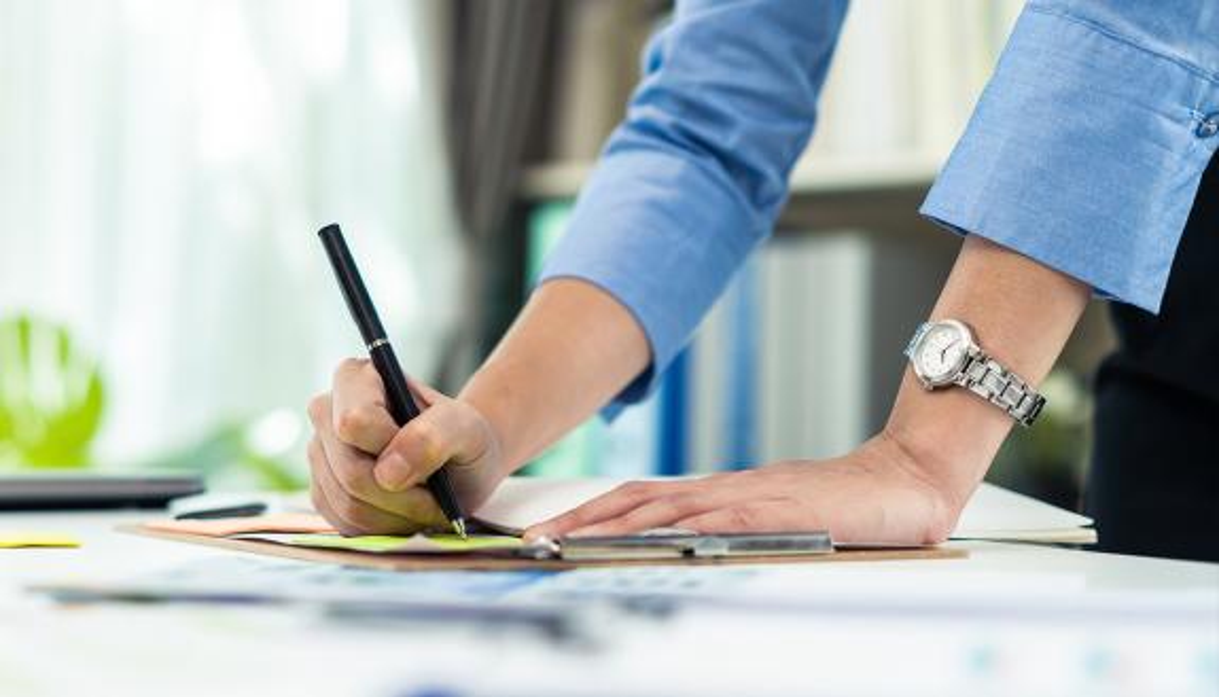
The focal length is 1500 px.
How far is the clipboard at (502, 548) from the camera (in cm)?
63.7
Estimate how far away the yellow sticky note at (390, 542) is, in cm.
66.2
